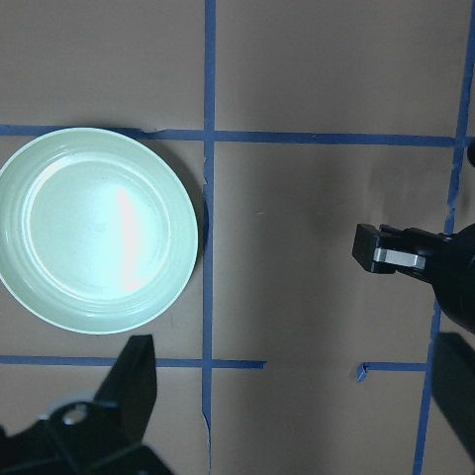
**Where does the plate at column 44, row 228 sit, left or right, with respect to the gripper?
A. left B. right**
A.

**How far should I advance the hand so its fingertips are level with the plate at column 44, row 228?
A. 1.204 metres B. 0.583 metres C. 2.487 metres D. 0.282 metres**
D.

